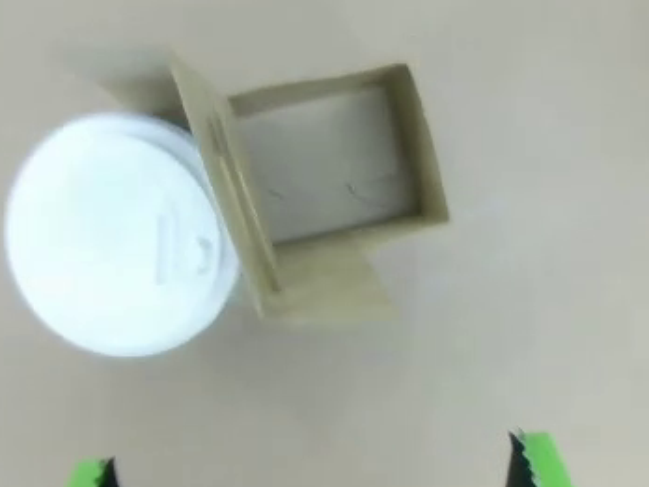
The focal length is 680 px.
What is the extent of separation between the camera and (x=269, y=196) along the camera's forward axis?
1.355 ft

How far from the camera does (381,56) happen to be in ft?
1.343

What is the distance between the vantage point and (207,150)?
25.0cm

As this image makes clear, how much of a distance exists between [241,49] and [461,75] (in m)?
0.138

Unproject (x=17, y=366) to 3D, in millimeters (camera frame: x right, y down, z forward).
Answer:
(-207, 81, 418)

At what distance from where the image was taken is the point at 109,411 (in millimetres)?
421

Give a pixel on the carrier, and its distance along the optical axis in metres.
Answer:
(340, 185), 0.413 metres

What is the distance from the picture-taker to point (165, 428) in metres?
0.422

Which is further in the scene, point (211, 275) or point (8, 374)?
point (8, 374)

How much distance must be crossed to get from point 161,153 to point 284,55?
7.84 inches

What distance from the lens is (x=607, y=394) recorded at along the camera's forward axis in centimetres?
42.6

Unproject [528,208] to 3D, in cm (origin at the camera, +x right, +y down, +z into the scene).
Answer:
(13.0, -2.3, 41.6)

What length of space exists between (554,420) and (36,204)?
35.1 centimetres

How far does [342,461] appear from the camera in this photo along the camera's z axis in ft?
1.397

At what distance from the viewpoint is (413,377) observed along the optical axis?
422mm

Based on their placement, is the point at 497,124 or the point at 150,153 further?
the point at 497,124

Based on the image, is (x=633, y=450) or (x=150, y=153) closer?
(x=150, y=153)

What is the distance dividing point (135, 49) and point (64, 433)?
10.18 inches
